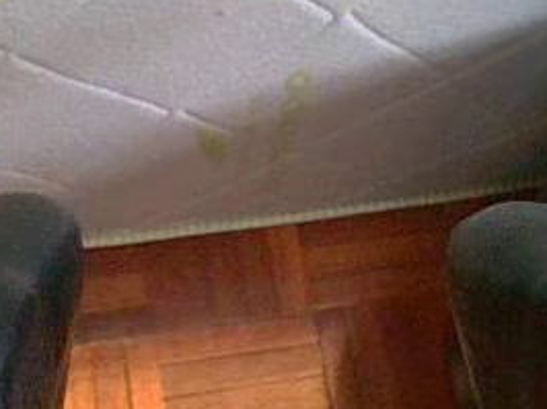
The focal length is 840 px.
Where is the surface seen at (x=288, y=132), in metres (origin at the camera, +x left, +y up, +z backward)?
(-0.009, 0.043, -0.501)

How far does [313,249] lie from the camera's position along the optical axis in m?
0.672

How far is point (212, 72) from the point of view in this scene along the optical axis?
1.370ft

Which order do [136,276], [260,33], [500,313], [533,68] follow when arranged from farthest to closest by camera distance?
[136,276] > [533,68] > [260,33] > [500,313]

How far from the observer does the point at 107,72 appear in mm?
395

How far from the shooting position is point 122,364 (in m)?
0.626

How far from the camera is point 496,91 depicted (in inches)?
19.44

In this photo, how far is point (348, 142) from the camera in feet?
1.753

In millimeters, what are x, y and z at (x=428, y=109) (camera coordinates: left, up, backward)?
(-91, 56, -502)

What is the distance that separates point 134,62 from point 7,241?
1.042 ft

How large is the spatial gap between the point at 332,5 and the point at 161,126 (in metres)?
0.128

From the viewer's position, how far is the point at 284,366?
2.108ft

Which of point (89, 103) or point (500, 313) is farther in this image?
point (89, 103)

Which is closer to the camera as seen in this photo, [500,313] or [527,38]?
[500,313]

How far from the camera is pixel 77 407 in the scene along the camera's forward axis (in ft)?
2.008

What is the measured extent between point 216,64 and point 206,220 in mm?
247

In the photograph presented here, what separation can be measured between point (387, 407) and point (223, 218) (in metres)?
0.191

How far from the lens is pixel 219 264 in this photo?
0.659 metres

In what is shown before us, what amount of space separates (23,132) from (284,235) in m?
0.282

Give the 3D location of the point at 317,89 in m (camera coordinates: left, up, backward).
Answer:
(-0.023, 0.062, -0.452)

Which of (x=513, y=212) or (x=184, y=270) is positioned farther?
(x=184, y=270)

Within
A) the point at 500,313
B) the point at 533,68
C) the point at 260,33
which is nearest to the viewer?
the point at 500,313

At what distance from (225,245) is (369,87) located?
0.796 ft
